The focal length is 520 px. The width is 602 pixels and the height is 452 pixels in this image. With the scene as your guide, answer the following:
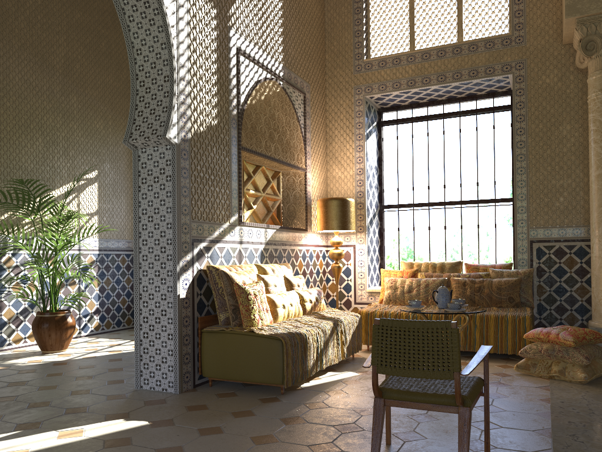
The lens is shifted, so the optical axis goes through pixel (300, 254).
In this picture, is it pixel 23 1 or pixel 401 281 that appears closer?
pixel 401 281

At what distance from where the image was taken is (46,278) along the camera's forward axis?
10647mm

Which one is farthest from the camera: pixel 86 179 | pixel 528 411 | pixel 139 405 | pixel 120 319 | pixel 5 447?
pixel 120 319

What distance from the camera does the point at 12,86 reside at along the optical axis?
32.9ft

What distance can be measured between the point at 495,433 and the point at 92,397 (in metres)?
4.62

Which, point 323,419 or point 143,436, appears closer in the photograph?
point 143,436

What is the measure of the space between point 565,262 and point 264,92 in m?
5.96

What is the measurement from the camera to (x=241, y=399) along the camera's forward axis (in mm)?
6162

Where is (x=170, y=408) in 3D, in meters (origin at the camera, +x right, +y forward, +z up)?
(-1.47, 5.85, -1.72)

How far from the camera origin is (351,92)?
10788 mm

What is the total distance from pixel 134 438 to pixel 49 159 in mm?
7848

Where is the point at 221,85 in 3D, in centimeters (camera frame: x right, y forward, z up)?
(-114, 744, 243)

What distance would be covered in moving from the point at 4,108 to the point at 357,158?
688 cm

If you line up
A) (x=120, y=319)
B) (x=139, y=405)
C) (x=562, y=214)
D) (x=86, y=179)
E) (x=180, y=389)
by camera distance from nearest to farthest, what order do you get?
(x=139, y=405), (x=180, y=389), (x=562, y=214), (x=86, y=179), (x=120, y=319)

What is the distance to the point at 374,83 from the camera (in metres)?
10.6

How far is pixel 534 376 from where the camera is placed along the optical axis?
7191 millimetres

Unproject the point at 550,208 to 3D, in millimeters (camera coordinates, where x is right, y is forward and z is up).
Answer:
(4413, 9205, 831)

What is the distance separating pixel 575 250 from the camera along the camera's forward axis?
29.6 feet

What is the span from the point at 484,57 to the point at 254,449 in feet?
27.4

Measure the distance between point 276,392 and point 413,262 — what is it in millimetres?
4653

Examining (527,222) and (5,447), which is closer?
(5,447)

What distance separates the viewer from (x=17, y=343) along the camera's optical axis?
10047mm

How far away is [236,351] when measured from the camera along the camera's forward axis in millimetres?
6527
